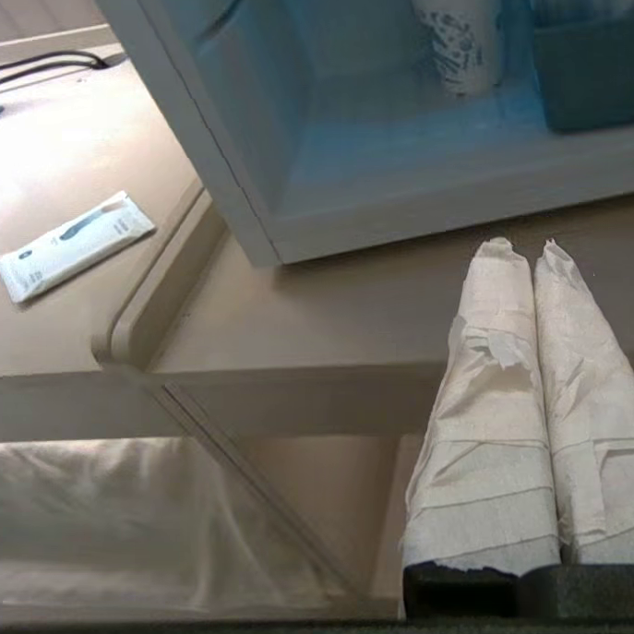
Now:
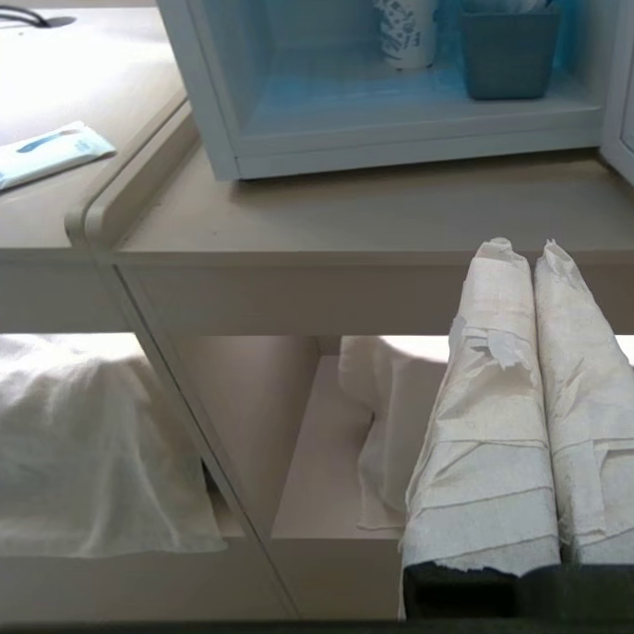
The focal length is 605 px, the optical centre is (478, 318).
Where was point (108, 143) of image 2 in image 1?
[148, 219]
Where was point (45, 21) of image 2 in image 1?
[102, 61]
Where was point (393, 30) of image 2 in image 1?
[448, 50]
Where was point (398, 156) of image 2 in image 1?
[464, 217]
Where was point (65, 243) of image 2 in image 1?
[94, 366]
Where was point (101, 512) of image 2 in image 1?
[204, 569]
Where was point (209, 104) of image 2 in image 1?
[229, 190]
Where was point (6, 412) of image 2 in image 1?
[107, 476]
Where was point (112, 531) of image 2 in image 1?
[217, 587]
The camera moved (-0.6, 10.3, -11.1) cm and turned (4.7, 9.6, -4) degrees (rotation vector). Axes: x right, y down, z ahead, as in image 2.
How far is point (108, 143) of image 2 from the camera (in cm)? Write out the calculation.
Same point in image 1: (148, 219)
Lens distortion: small
Corrected for the turn = (148, 219) rotated by (-4.7, -9.6, 4) degrees = (14, 232)
Disparity in x = 14 - 108 = -94 px
Pixels from centre = 14 - 478 = -464 px
Depth = (focal length * move right - pixels from centre * move ahead) / disparity = (605 * (-0.6) - (-464) * (-11.1)) / (-94) = (-363 - 5150.4) / (-94) = -5513.4 / (-94) = 58.7 cm
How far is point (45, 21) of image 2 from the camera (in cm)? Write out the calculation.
Same point in image 1: (102, 61)
Lens distortion: small
Corrected for the turn = (102, 61) rotated by (-4.7, -9.6, 4) degrees = (-19, 58)
Disparity in x = -19 - 45 = -64 px
Pixels from centre = -19 - 478 = -497 px
Depth = (focal length * move right - pixels from centre * move ahead) / disparity = (605 * (-0.6) - (-497) * (-11.1)) / (-64) = (-363 - 5516.7) / (-64) = -5879.7 / (-64) = 91.9 cm
